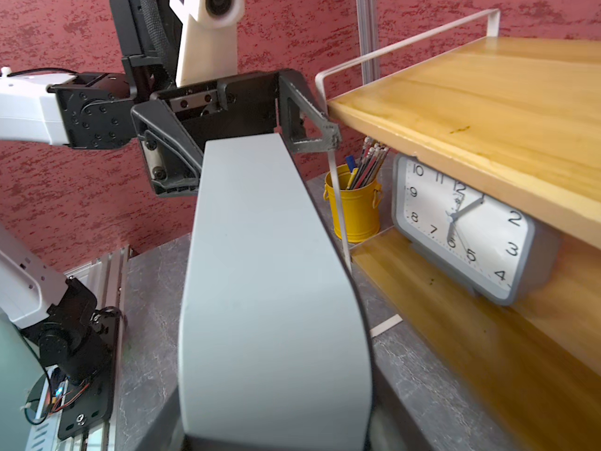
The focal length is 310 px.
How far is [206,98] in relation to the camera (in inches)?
9.66

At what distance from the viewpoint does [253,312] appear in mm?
70

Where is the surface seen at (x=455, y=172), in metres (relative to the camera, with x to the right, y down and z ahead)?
(0.086, -0.028, 0.179)

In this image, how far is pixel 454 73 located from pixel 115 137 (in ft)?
1.032

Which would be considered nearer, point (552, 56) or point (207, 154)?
point (207, 154)

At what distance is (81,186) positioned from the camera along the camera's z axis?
666 millimetres

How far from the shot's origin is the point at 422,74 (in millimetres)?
284

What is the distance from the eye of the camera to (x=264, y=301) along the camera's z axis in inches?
2.82

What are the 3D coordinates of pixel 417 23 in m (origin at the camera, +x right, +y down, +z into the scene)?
(0.241, -0.391, 0.638)

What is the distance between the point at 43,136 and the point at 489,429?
1.794 ft

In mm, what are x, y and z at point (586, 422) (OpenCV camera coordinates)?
(187, 119, 229)

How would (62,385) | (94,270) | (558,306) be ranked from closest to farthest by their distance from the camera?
(558,306)
(62,385)
(94,270)

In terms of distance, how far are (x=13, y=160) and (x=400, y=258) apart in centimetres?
74.1

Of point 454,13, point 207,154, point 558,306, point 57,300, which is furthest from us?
point 454,13

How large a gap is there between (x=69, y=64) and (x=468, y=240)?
2.337 ft

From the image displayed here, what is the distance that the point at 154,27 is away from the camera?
259 mm

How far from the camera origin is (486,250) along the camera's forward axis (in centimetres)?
29.9

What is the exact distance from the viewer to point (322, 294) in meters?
0.074

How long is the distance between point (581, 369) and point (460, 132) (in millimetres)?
193

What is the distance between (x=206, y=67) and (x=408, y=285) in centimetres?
27.1

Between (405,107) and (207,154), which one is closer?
(207,154)

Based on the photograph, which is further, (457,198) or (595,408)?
(457,198)

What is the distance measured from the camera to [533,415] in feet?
0.777
